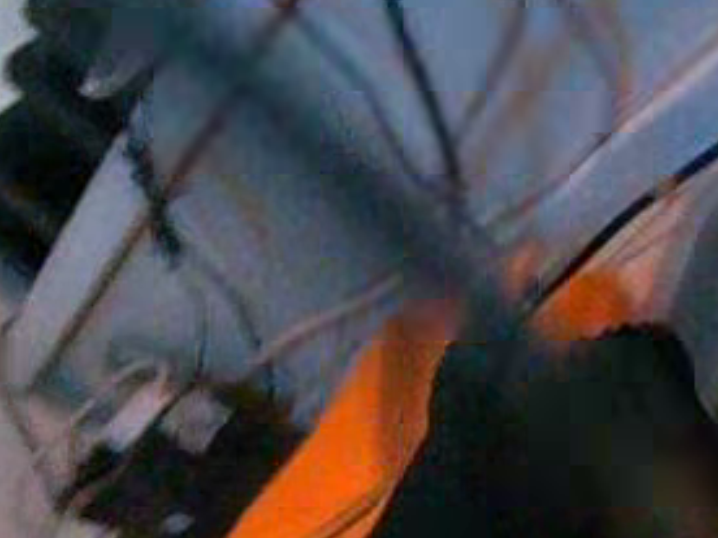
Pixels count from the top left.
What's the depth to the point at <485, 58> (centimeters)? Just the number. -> 45.6
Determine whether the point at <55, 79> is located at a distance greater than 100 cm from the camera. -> No
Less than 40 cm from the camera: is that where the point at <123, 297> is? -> No
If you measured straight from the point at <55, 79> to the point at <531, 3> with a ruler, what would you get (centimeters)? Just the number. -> 38.7
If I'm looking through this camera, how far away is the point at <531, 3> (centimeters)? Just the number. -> 43.0
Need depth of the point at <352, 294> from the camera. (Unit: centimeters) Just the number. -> 60.9
